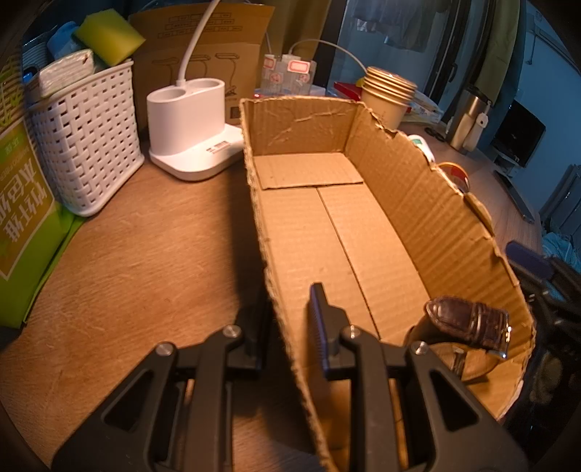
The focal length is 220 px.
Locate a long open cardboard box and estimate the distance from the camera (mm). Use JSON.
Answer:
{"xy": [362, 225], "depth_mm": 174}

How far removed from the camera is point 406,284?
144 millimetres

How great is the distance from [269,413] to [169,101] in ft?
0.78

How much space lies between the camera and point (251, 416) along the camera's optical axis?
3.37 inches

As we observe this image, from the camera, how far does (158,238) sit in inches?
5.60

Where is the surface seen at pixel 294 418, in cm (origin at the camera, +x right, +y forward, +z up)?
(0.3, 8.7, -9.6)

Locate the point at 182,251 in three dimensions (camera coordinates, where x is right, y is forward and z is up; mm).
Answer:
(-73, 140, -11)

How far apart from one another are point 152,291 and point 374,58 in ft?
8.82

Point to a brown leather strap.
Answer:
(467, 322)

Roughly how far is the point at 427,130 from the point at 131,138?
0.56 m

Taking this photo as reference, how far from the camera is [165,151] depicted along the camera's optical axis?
0.18 metres

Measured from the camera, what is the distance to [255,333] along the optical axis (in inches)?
3.01

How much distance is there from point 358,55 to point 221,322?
2596 millimetres

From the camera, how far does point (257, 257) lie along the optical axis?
0.481 feet

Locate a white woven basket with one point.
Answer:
(87, 141)

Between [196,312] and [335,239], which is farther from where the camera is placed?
[335,239]

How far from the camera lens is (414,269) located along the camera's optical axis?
5.99 inches

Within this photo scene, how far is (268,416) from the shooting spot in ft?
0.28

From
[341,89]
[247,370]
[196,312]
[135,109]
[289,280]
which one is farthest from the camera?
[341,89]

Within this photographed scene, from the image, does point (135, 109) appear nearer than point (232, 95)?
Yes
